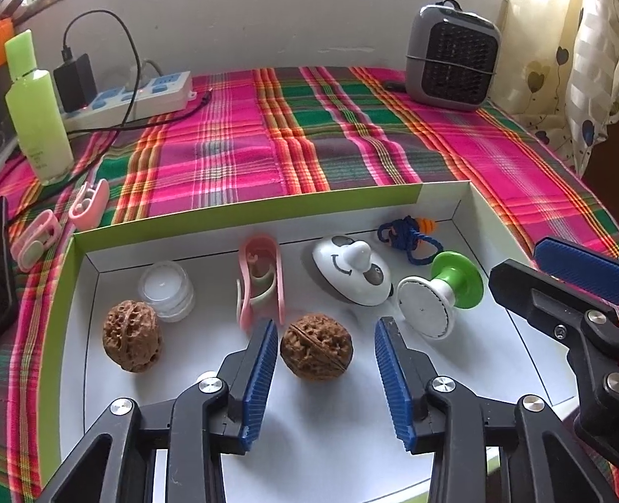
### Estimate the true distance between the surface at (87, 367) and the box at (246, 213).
12.0cm

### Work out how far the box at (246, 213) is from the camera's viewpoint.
15.4cm

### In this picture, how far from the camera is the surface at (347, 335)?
12.4cm

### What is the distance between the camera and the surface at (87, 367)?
12.1cm

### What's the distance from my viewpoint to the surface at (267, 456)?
10.7cm

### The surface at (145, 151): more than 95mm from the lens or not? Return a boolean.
true

